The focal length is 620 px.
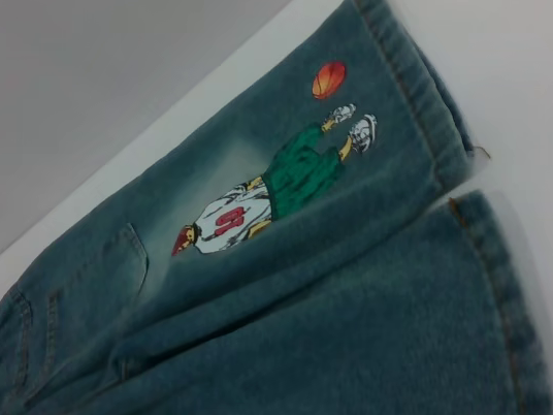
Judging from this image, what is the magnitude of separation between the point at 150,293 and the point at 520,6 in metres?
0.29

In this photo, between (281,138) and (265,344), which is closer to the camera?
(265,344)

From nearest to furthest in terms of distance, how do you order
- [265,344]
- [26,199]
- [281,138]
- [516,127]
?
[516,127] → [265,344] → [281,138] → [26,199]

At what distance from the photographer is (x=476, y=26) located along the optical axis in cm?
34.4

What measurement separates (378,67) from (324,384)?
0.628ft

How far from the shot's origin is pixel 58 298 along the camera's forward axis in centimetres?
56.6

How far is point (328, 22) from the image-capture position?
1.443ft

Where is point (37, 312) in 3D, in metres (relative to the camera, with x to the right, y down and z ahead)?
(-0.221, 0.097, 0.583)

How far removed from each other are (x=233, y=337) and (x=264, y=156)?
131 millimetres

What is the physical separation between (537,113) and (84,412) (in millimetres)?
344

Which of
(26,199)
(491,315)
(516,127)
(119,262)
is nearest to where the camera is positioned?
(491,315)

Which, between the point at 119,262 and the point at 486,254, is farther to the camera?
the point at 119,262

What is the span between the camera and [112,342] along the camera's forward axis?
1.448 feet

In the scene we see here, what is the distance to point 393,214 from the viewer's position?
319 millimetres

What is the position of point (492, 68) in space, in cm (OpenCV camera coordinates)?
(10.9, -7.0, 32.0)

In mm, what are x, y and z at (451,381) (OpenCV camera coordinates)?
(73, 72, 261)

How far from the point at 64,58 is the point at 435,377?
0.39 metres

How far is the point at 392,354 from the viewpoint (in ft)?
0.94

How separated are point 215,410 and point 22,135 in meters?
0.34

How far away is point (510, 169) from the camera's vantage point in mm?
285

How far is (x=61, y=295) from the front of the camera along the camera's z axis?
56.5 centimetres

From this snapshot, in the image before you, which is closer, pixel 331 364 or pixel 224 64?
pixel 331 364

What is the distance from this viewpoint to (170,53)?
1.687ft
